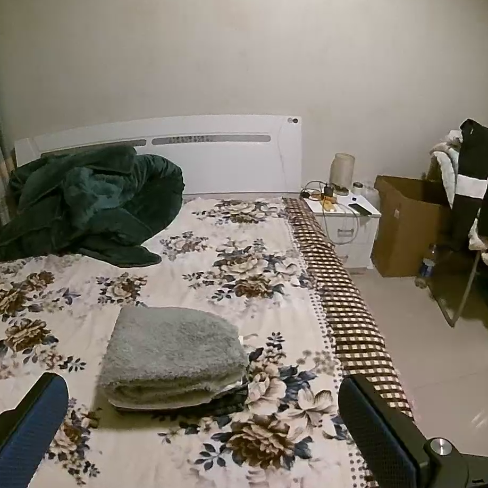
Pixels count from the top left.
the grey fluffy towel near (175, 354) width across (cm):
30.2
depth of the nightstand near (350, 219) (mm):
1688
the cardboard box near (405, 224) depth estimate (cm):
165.5
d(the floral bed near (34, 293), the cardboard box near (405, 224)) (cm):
197.0
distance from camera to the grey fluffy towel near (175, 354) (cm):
66.5
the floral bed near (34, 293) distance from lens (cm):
112.0
